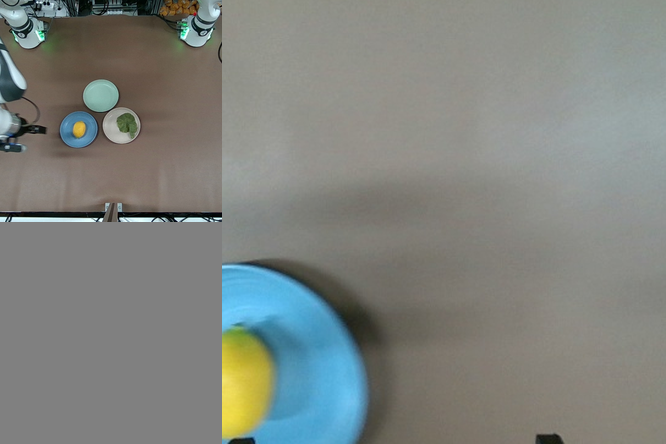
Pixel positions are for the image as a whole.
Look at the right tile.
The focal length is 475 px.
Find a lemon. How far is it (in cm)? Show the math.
Position in the image: (228, 382)
Opposite edges: (223, 438), (236, 327)
Apparent span = sqrt((236 - 223)**2 + (438 - 327)**2) = 112 px
True span ~ 8.3 cm
Depth = focal length * true span / apparent span = 475 * 8.3 / 112 = 35.2 cm
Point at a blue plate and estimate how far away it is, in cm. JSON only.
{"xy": [318, 384], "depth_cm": 39.5}
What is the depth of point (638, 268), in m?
0.35
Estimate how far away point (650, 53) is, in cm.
31.6
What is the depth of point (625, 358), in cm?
36.3
